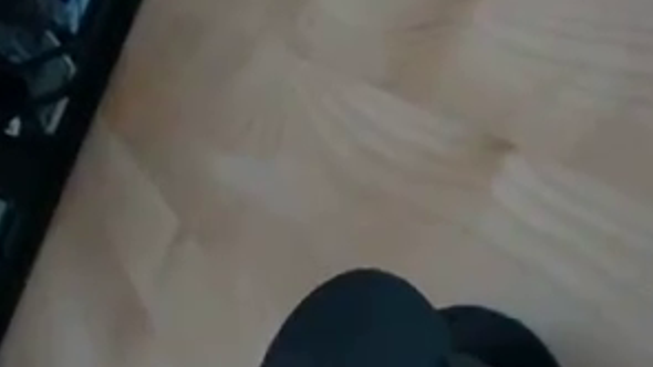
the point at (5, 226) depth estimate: 504 mm
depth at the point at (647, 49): 142 mm
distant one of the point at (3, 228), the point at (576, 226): The point at (3, 228)
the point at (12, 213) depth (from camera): 502 mm
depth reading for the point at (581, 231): 140 mm
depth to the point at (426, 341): 105 mm
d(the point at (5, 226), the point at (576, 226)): 457 mm
